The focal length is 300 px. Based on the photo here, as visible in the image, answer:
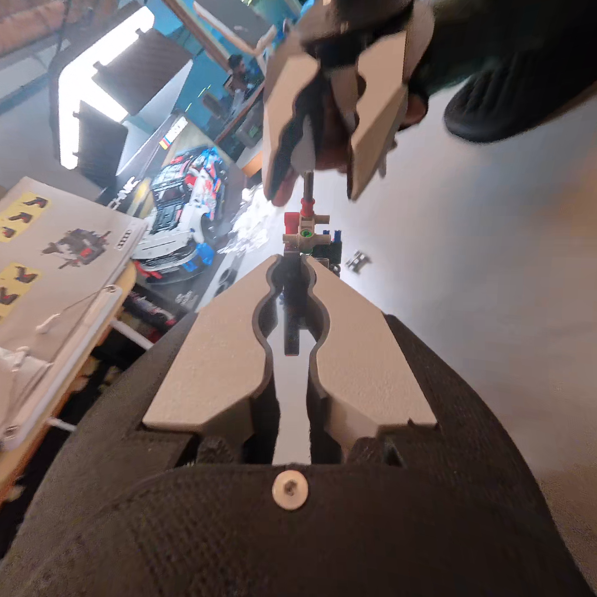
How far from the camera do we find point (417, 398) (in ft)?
0.23

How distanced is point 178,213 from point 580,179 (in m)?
0.62

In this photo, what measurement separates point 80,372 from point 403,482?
80.78 inches

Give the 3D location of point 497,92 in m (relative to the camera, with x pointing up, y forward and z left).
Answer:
(0.197, 0.278, -0.188)

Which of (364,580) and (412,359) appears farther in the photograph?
(412,359)

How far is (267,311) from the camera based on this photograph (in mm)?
102

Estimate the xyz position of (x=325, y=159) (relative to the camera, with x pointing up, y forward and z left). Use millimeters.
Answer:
(103, 215, -19)

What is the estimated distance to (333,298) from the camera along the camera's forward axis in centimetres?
10.4

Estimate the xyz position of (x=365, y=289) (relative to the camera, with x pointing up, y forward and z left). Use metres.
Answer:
(0.010, 0.293, -0.065)

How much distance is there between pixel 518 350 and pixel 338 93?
19.8cm

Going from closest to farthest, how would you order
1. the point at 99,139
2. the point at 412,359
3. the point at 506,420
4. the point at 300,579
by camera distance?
the point at 300,579, the point at 412,359, the point at 506,420, the point at 99,139

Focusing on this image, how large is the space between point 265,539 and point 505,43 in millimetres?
339

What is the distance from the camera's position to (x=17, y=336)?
13.92 inches

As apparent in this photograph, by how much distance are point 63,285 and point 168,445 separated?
0.45m

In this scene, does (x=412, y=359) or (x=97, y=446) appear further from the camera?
(x=412, y=359)

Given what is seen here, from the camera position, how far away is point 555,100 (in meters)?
0.24

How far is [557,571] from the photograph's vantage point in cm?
4.7

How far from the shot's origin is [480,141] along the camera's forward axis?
0.28 metres

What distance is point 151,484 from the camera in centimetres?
5.2

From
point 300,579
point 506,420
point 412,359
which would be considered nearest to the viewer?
point 300,579

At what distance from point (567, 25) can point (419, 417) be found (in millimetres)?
337

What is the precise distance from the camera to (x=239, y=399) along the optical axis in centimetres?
7.0

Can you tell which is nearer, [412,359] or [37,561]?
[37,561]
